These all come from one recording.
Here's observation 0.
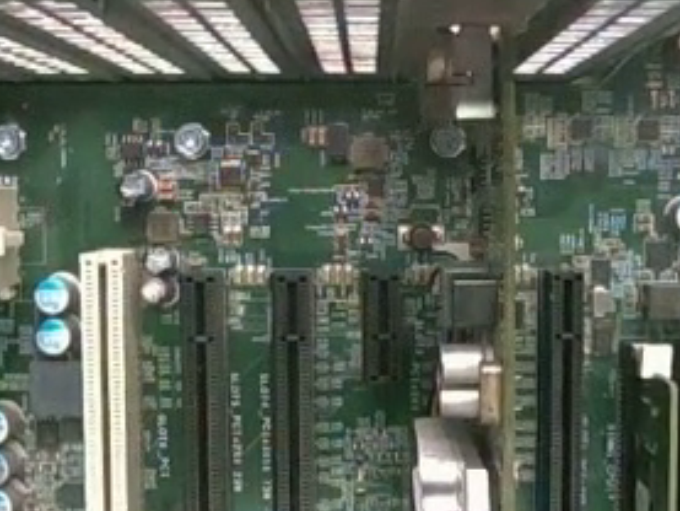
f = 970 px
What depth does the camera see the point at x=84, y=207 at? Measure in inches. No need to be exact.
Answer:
9 inches
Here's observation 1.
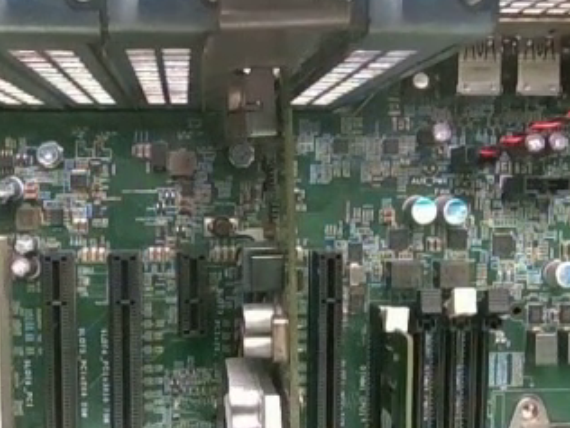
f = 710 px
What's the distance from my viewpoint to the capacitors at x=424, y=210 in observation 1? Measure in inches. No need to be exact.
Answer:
9 inches
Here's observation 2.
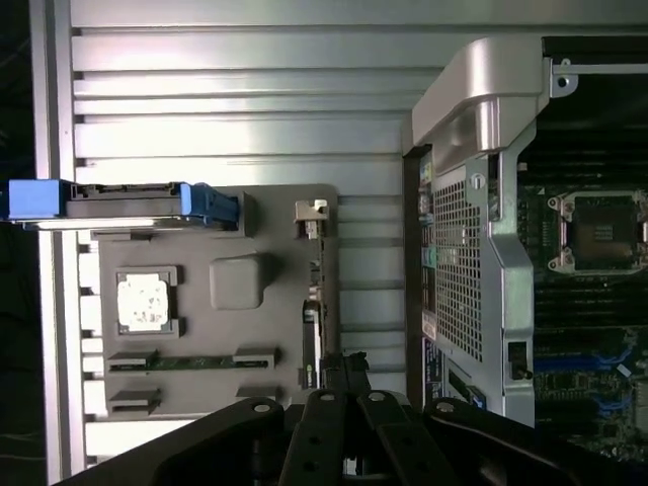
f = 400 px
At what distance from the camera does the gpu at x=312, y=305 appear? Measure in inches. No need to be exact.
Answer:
12 inches
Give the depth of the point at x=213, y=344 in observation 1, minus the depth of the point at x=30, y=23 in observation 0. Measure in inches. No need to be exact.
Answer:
3 inches
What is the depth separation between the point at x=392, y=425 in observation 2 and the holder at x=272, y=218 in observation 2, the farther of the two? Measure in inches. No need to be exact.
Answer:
11 inches
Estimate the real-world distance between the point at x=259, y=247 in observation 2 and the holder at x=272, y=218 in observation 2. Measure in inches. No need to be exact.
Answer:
1 inch
